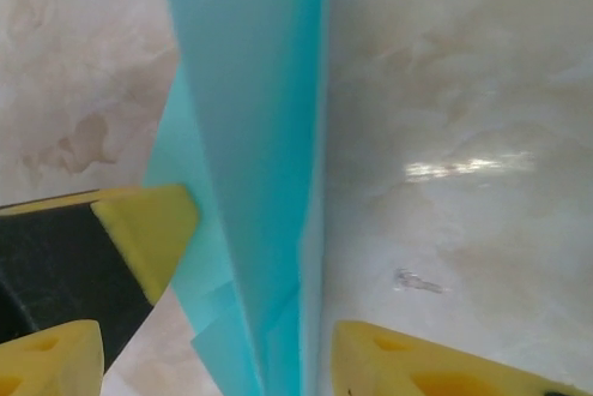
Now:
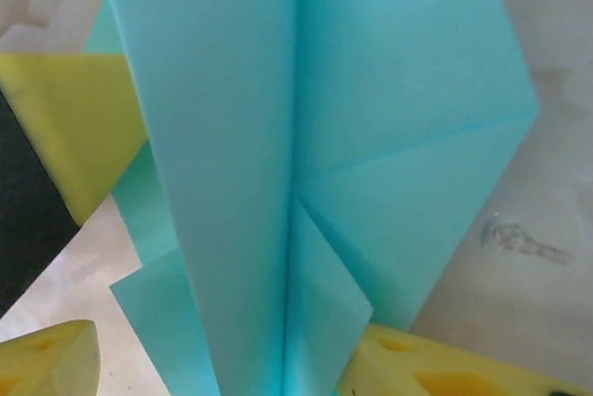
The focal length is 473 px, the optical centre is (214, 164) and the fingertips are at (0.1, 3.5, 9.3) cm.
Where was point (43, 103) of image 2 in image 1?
[126, 228]
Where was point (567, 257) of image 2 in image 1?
[440, 288]
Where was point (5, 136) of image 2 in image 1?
[104, 252]
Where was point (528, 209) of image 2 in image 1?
[414, 262]
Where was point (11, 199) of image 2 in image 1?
[110, 292]
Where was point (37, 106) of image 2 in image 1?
[123, 230]
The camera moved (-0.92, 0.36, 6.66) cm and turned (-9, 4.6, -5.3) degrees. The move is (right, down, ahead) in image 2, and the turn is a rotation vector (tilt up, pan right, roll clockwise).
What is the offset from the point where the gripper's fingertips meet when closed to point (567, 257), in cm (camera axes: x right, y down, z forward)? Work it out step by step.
Match in image 1: (440, 288)
Lens distortion: small
Corrected for the turn = (440, 288) rotated by (9, -4.6, 5.3) degrees = (381, 226)
Shift in x = 381 - 567 = -186 px
Pixels from centre = 381 - 214 = 167 px
Depth = (focal length · move right - pixels from centre · move ahead) / shift = (473 · (-0.92) - 167 · 6.66) / (-186) = (-435.16 - 1112.22) / (-186) = -1547.38 / (-186) = 8.3 cm
Right of the camera = (x - centre x) · depth / focal length = (567 - 214) · 8.3 / 473 = 6.2 cm
Down from the camera = (y - centre y) · depth / focal length = (257 - 164) · 8.3 / 473 = 1.6 cm
From the fingertips = (right, down, depth) - fingertips = (6.2, 1.6, 8.3) - (0.1, 3.5, 9.3) = (6.1, -1.9, -1.0) cm
Would closing now pinch that exact spot? no
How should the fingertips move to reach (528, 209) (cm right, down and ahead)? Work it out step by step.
Match in image 1: (414, 262)
Lens distortion: small
Corrected for the turn = (414, 262) rotated by (9, -4.6, 5.3) degrees = (361, 200)
Shift in x = 361 - 528 = -167 px
Pixels from centre = 361 - 214 = 147 px
Depth = (focal length · move right - pixels from centre · move ahead) / shift = (473 · (-0.92) - 147 · 6.66) / (-167) = (-435.16 - 979.02) / (-167) = -1414.18 / (-167) = 8.5 cm
Right of the camera = (x - centre x) · depth / focal length = (528 - 214) · 8.5 / 473 = 5.6 cm
Down from the camera = (y - centre y) · depth / focal length = (209 - 164) · 8.5 / 473 = 0.8 cm
From the fingertips = (right, down, depth) - fingertips = (5.6, 0.8, 8.5) - (0.1, 3.5, 9.3) = (5.5, -2.7, -0.8) cm
Would closing now pinch that exact spot? no
